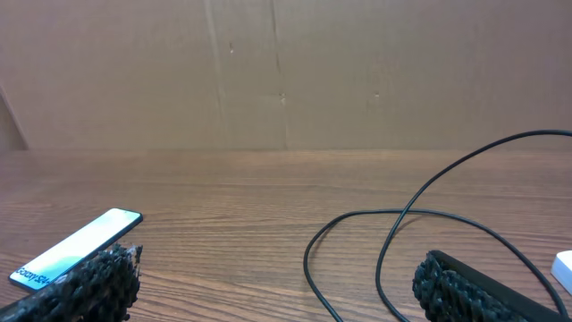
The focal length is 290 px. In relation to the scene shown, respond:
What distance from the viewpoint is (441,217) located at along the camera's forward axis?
387mm

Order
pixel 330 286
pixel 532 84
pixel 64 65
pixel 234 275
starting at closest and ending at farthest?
pixel 330 286, pixel 234 275, pixel 532 84, pixel 64 65

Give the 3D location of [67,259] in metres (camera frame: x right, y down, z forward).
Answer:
(-0.289, 0.134, 0.384)

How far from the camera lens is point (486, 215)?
0.381 m

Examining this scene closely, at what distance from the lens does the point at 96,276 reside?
7.5 cm

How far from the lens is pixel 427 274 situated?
3.69 inches

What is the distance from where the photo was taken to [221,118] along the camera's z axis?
67.5 centimetres

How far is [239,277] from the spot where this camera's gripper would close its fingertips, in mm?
265

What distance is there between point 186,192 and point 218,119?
0.215 meters

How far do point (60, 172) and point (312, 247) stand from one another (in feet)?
2.180

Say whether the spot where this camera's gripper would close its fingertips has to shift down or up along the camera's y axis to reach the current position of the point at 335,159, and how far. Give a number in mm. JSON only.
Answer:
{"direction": "up", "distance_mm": 35}

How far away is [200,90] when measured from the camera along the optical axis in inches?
26.01

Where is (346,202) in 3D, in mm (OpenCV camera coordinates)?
(96, 66, 444)

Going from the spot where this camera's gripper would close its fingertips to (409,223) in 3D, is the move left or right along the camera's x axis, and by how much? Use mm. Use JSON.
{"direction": "right", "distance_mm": 168}

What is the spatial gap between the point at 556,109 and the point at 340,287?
503 millimetres

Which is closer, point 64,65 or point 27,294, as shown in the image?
point 27,294

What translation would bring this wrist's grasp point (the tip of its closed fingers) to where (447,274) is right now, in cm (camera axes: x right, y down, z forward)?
(4.7, -0.2, -1.3)

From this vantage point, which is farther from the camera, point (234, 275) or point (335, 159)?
point (335, 159)

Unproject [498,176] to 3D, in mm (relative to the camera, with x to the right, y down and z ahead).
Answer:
(343, 27, 459)

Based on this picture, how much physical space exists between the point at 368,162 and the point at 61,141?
863 millimetres

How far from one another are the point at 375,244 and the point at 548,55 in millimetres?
436

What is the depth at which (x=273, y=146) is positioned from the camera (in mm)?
669

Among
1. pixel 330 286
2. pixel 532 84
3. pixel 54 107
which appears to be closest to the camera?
pixel 330 286

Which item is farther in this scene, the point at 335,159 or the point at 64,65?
the point at 64,65

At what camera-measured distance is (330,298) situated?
0.965ft

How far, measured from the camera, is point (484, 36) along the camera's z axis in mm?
482

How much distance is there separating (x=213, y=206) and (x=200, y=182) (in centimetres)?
9.6
